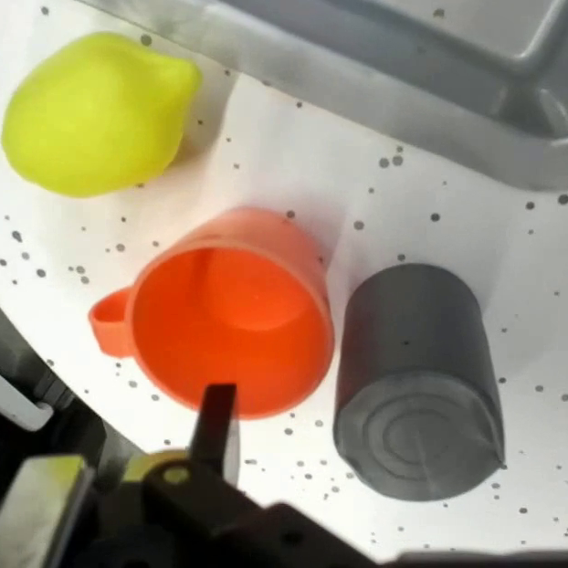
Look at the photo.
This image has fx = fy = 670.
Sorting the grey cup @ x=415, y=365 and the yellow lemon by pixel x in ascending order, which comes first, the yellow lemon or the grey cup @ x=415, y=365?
The yellow lemon
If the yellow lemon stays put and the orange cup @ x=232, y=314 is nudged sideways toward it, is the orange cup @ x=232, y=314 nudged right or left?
Left
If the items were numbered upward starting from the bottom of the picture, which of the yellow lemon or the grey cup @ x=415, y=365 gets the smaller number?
The grey cup
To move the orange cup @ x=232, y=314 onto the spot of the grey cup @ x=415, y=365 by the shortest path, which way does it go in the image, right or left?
Right
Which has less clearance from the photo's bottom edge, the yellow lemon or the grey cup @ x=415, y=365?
The grey cup
